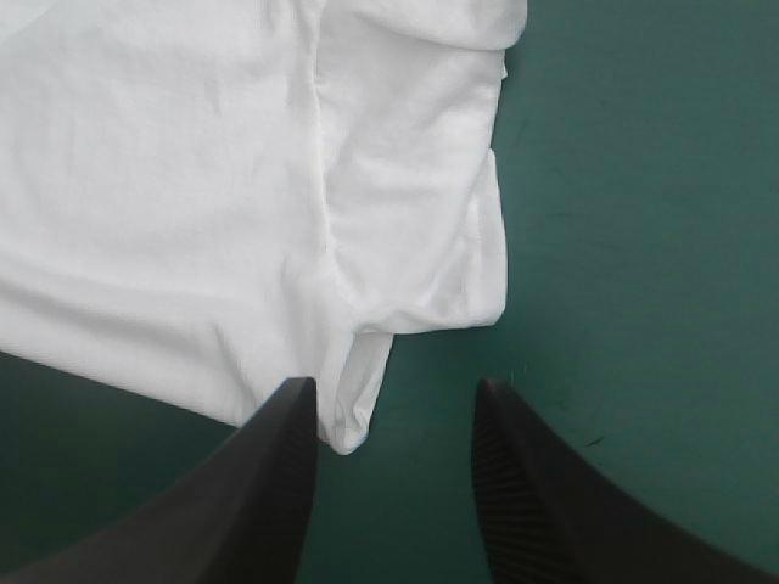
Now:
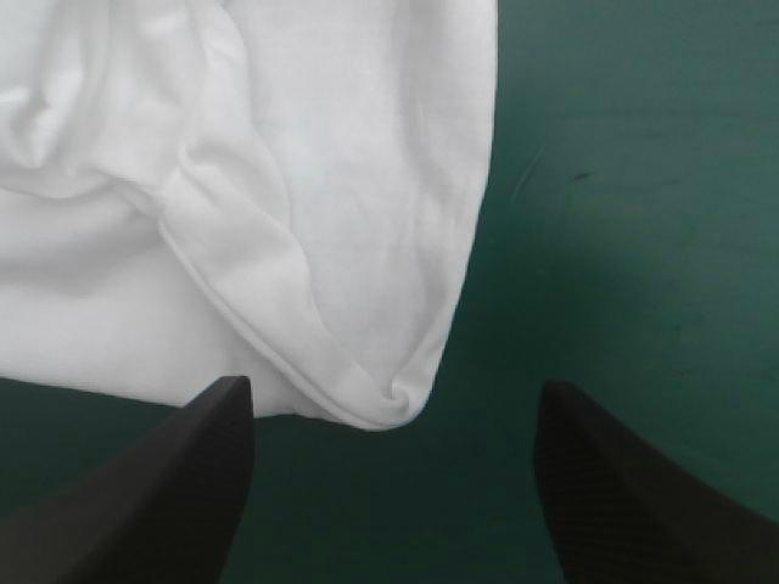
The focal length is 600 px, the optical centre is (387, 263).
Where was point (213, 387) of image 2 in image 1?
on the gripper
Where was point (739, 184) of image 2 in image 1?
[541, 297]
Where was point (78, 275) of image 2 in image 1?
[192, 325]
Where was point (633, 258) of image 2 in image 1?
[490, 332]
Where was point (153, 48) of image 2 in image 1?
[254, 211]
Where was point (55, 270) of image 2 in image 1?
[180, 322]
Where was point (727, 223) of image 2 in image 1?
[536, 316]
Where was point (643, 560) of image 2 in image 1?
on the gripper
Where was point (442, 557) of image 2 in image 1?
[381, 514]
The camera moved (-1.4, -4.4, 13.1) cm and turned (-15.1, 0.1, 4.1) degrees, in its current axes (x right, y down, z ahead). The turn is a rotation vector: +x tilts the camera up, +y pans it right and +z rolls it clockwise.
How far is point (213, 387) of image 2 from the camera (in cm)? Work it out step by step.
Match in image 1: it moves with the camera, so can't triangulate
Depth by eye ≈ 11.2 cm
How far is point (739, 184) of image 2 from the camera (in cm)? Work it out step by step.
Match in image 1: (541, 297)
Lens distortion: small
Corrected for the turn = (541, 297) rotated by (15.1, -0.1, -4.1) degrees = (540, 126)
Parallax in x = 540 − 739 = -199 px
Pixels from centre = 540 − 387 = 153 px
Depth = (focal length × move right − pixels from centre × move ahead) ÷ parallax = (600 × (-1.4) − 153 × 13.1) ÷ (-199) = (-840 − 2004.3) ÷ (-199) = -2844.3 ÷ (-199) = 14.3 cm
